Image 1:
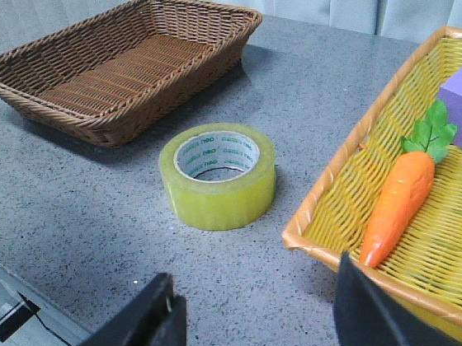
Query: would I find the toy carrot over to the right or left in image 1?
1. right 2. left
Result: 1
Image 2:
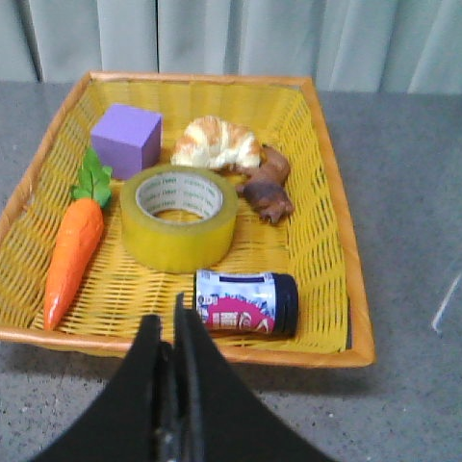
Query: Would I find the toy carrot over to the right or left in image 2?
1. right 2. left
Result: 2
